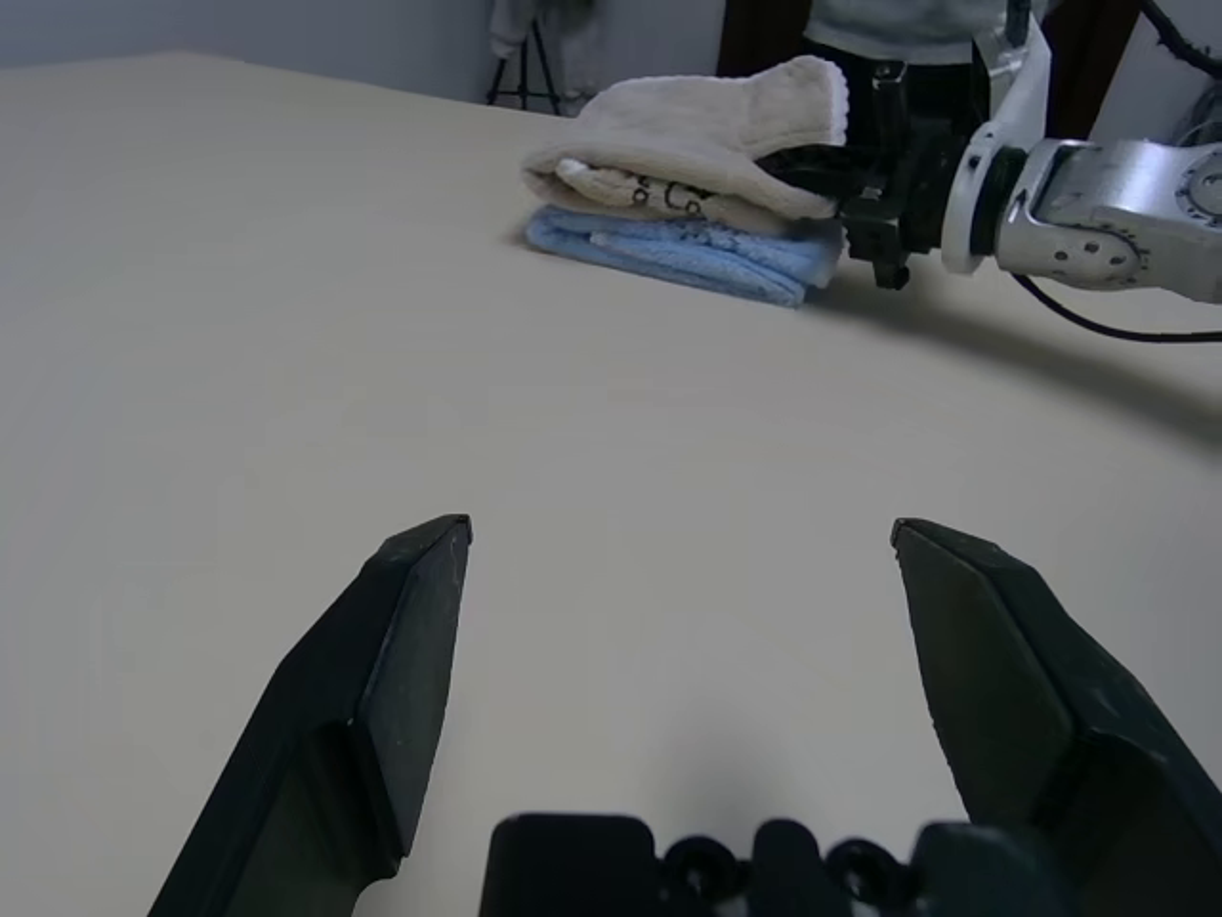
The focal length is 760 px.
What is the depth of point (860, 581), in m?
0.28
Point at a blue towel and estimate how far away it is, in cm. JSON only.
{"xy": [694, 253], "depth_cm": 49.1}
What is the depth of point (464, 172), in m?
0.70
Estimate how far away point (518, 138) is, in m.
0.83
